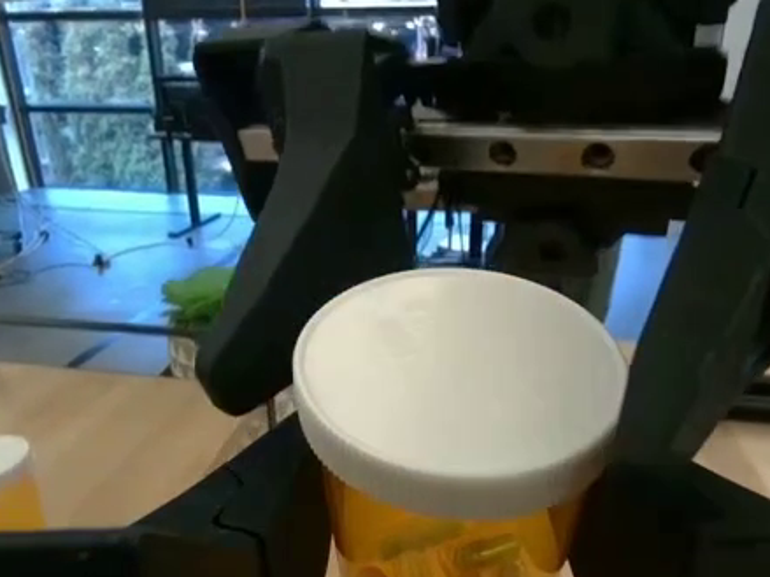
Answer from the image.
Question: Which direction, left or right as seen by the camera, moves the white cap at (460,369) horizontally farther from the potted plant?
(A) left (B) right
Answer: (B) right

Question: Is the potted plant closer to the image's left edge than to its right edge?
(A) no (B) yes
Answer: (B) yes

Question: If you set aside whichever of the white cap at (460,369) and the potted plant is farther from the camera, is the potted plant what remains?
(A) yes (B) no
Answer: (B) no

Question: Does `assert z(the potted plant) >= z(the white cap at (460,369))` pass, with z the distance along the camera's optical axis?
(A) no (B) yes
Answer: (B) yes

